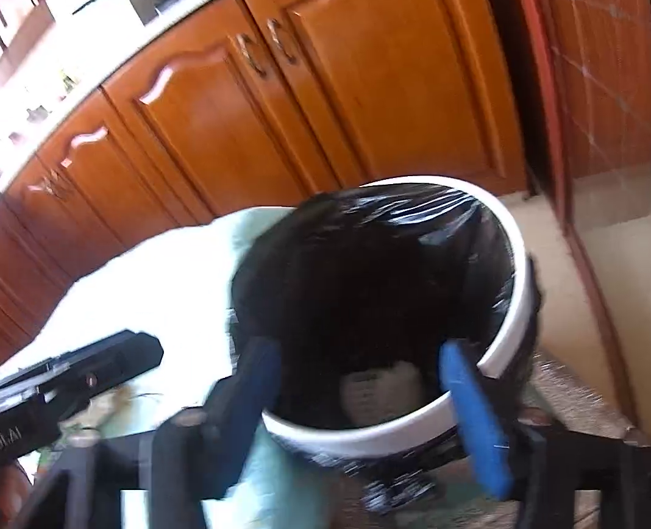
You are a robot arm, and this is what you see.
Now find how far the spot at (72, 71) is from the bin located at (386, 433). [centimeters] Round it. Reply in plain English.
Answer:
The distance from the bin located at (386, 433) to the spot at (72, 71) is 183 cm.
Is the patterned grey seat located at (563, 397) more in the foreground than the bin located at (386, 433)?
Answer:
No.
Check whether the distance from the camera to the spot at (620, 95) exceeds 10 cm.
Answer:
Yes.
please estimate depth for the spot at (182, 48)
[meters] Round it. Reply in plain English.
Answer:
From where the picture was taken, the spot at (182, 48) is about 0.69 m away.
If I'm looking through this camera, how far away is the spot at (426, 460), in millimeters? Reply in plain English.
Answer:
The range from the camera to the spot at (426, 460) is 175 mm.
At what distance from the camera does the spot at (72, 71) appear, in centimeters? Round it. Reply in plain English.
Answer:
The z-distance from the camera to the spot at (72, 71) is 123 cm.
